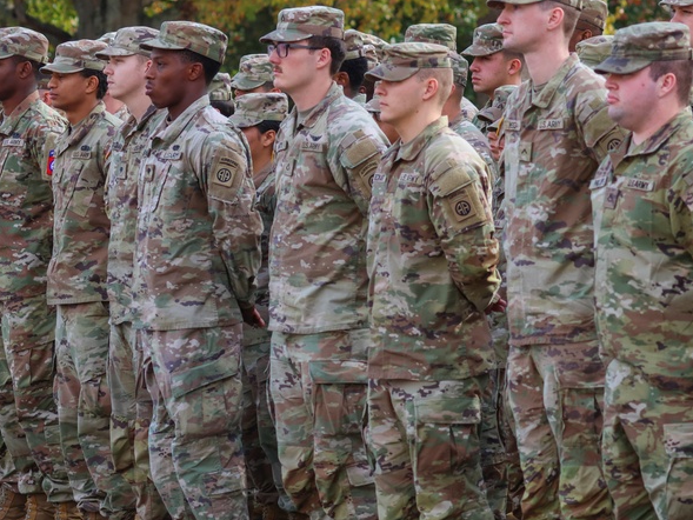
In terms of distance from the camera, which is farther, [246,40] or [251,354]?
[246,40]

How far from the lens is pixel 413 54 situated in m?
13.9

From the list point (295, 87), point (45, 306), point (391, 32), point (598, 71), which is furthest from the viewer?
point (391, 32)

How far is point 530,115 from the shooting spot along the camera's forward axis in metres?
13.1

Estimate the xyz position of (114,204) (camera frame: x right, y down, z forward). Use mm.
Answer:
(-1101, -265, 16723)

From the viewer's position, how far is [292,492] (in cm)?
1533

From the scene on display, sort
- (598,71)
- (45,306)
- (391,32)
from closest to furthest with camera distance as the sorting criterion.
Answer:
1. (598,71)
2. (45,306)
3. (391,32)

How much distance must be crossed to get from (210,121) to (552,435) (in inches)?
134

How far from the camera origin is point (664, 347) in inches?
465

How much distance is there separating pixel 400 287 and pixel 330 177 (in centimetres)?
124

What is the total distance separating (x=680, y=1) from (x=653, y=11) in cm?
4428

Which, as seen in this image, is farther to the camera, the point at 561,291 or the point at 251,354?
the point at 251,354

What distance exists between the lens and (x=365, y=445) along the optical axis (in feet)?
47.6

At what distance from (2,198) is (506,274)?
224 inches

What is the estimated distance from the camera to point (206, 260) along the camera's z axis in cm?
1567

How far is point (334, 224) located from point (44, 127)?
410 cm

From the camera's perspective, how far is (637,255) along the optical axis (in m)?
11.9

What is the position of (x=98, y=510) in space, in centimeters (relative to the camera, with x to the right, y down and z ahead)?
(-126, 127, 1787)

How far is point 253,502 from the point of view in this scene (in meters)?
18.9

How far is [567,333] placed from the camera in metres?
12.7

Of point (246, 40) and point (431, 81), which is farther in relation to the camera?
point (246, 40)

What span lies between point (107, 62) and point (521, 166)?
14.7 feet

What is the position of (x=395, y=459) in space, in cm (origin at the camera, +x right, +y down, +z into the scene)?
(19, 78, 1378)
